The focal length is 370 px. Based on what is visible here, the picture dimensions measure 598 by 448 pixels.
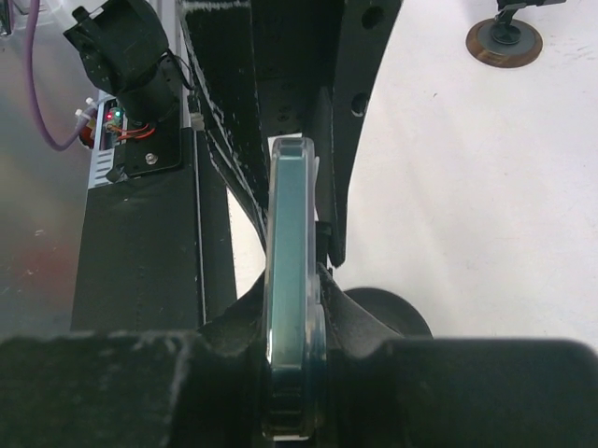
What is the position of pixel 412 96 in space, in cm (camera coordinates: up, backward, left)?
(16.7, -45.7, -14.2)

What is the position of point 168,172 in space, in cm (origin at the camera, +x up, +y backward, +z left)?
(6.7, -42.9, 15.5)

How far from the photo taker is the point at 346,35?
0.126 meters

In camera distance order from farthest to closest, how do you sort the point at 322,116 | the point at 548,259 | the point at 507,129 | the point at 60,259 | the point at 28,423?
the point at 507,129, the point at 60,259, the point at 548,259, the point at 322,116, the point at 28,423

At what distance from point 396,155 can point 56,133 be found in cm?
44.3

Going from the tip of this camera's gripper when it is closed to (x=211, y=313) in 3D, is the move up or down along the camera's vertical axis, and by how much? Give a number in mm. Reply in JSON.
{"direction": "down", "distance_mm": 64}

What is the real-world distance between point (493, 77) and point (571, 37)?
131 millimetres

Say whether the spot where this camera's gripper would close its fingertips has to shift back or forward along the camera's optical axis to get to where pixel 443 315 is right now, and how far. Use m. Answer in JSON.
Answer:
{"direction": "forward", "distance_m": 0.185}

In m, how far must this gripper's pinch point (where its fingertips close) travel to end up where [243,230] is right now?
0.250

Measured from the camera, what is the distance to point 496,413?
1.19 inches

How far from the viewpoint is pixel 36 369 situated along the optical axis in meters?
0.033

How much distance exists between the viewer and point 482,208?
0.379 metres

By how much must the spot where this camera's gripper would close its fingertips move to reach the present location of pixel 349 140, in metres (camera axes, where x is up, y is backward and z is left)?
(0.056, -0.007, -0.023)

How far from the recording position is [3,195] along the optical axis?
0.438 meters

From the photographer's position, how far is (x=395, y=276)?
354 mm

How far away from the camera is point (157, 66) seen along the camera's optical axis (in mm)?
415

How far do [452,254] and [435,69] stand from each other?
26.2 centimetres

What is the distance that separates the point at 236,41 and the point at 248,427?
110 mm

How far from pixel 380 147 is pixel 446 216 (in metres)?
0.111

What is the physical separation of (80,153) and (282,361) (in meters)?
0.490

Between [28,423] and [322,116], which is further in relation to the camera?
[322,116]

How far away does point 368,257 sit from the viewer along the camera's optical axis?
36.5 cm

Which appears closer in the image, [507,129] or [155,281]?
[155,281]

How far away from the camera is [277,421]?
0.249 ft

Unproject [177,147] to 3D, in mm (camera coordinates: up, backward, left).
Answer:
(98, -439, 149)

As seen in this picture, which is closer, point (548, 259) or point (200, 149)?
point (548, 259)

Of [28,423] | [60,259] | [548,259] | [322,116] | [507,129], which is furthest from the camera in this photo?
[507,129]
